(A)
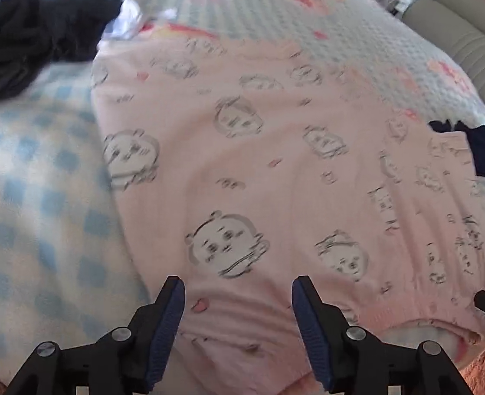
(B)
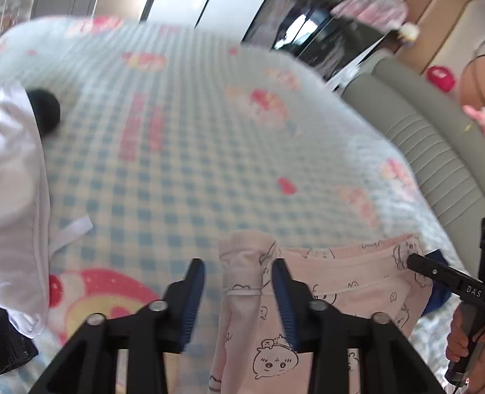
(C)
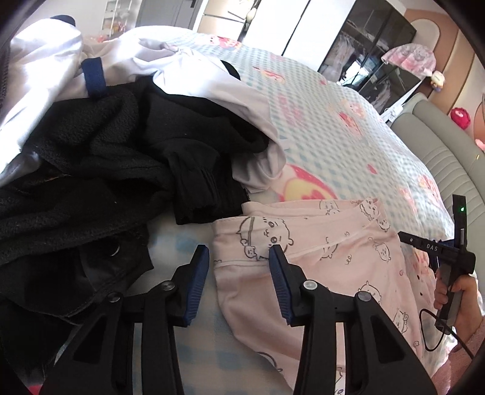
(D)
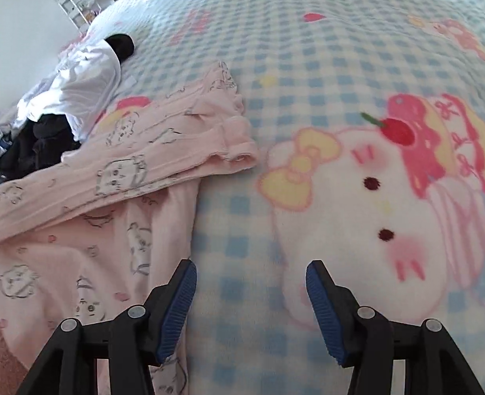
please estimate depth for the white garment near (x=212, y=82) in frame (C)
about 5.4 inches

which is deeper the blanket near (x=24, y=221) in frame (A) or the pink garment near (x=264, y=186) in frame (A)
the pink garment

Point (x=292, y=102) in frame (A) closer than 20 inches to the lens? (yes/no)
yes

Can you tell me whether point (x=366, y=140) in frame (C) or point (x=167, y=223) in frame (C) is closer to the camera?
point (x=167, y=223) in frame (C)

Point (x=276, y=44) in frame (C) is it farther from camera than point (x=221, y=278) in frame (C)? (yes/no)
yes

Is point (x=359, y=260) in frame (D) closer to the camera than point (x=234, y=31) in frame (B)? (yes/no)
yes

